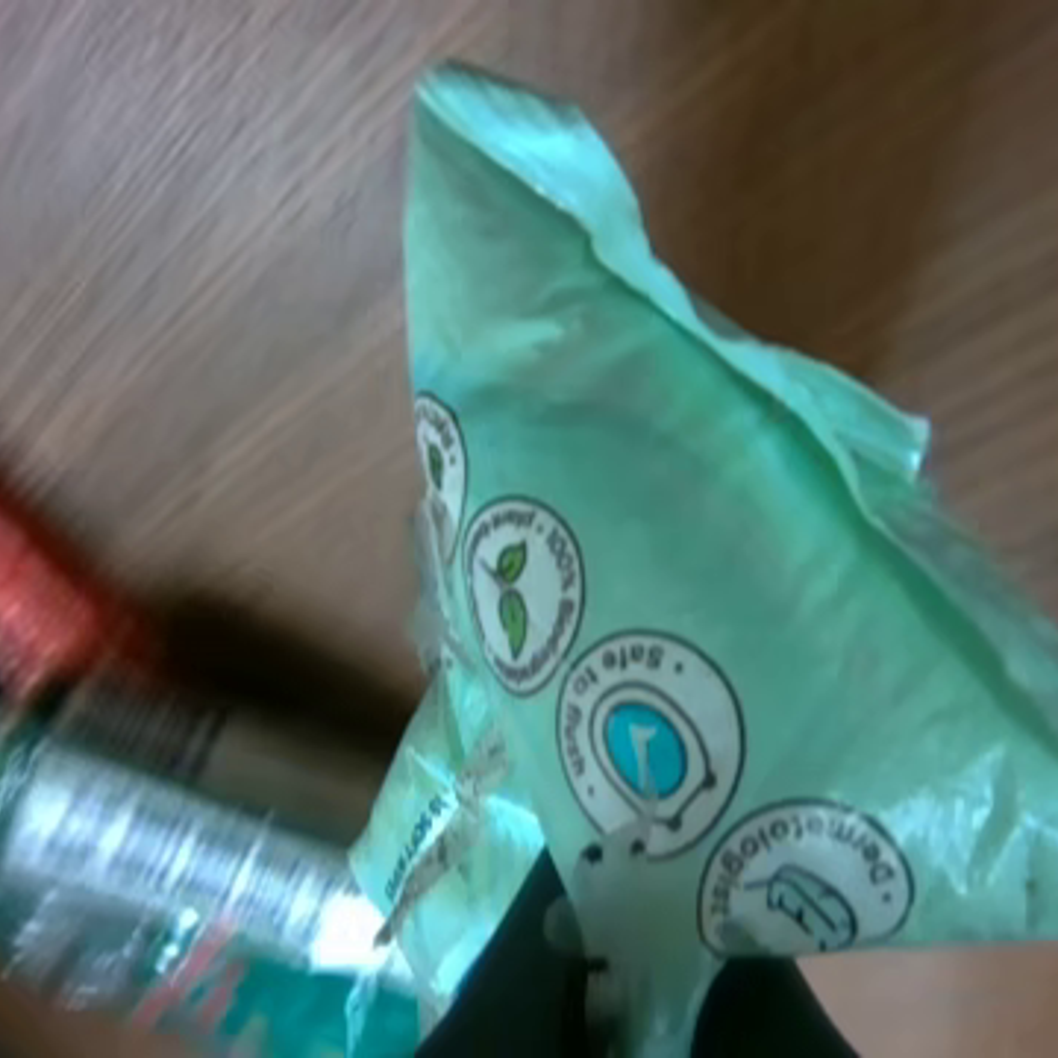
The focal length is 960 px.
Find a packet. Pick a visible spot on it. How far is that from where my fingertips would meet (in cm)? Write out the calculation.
Where the fingertips would meet: at (638, 876), depth ~ 9.5 cm
Packet: at (809, 721), depth ~ 6.8 cm
Forward = object depth - fingertip depth = 6.8 - 9.5 = -2.7 cm
Right of the fingertips ~ 1.2 cm
Down from the fingertips ~ -2.1 cm
Straight-line distance = sqrt(forward**2 + right**2 + down**2) = sqrt((-2.7)**2 + 1.2**2 + (-2.1)**2) = 3.6 cm
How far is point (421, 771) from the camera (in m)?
0.107
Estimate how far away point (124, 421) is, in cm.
15.5
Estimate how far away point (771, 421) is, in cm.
7.2
